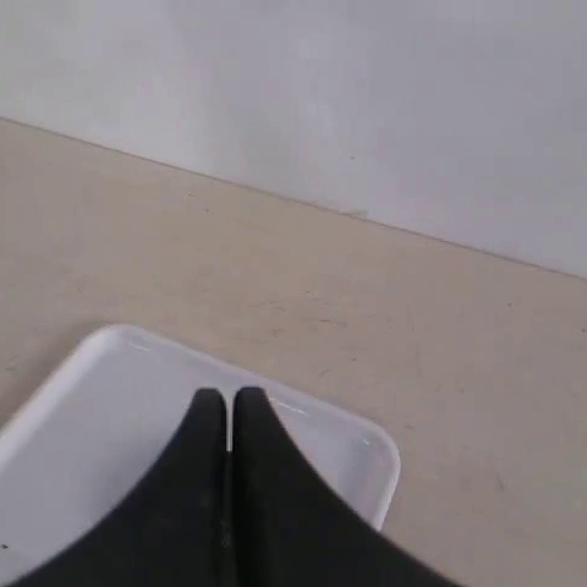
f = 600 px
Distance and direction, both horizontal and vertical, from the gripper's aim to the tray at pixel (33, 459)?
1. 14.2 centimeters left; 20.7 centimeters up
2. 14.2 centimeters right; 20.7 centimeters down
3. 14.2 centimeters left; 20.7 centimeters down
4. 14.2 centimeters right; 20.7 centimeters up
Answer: 3
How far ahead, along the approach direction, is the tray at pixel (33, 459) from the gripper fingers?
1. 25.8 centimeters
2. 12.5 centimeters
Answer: 1
